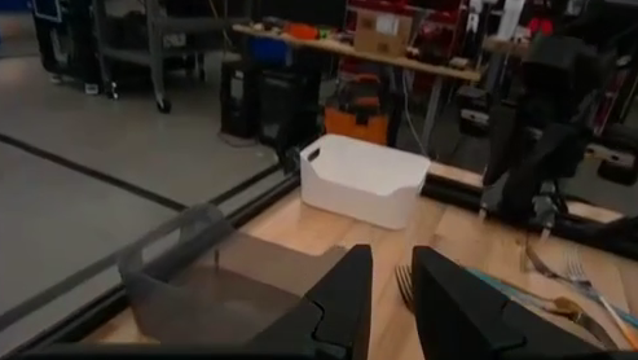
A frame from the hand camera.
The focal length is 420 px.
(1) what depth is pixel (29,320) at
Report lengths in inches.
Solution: 58.5 inches
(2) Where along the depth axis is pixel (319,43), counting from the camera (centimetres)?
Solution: 291.5 centimetres
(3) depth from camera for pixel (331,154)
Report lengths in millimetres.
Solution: 742 millimetres
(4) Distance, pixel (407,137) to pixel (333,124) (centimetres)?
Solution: 72.7 centimetres
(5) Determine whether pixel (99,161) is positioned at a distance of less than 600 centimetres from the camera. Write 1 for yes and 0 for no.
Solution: 1
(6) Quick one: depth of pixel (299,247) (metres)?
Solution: 0.578 metres
